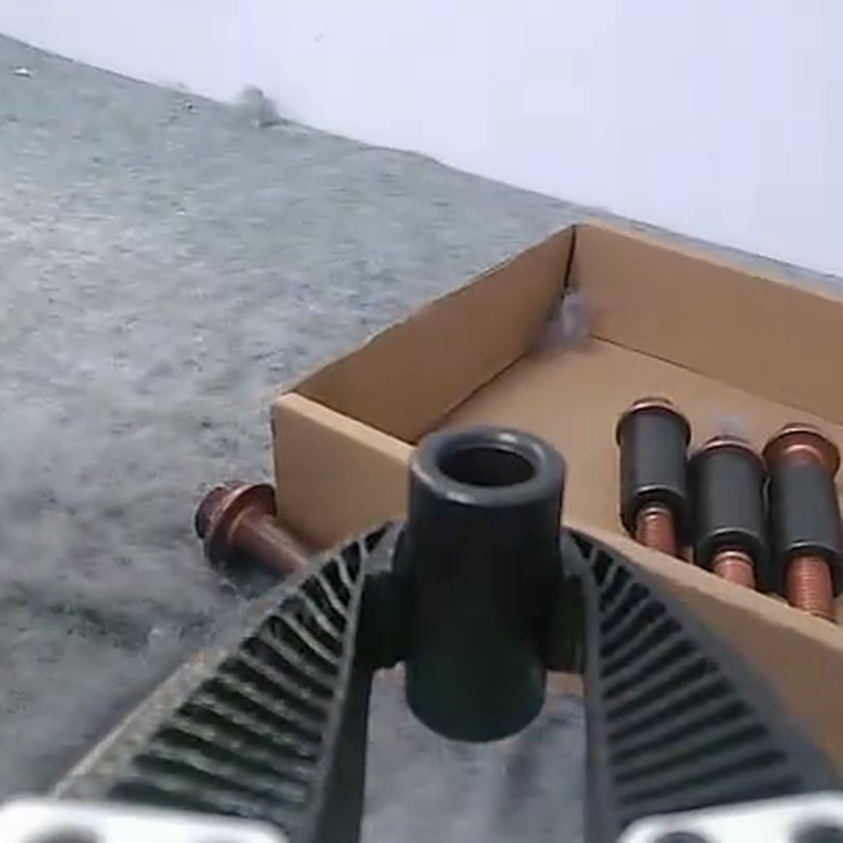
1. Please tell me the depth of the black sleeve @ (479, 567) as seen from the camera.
4.1 inches.
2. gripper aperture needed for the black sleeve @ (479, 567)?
0.7 inches.
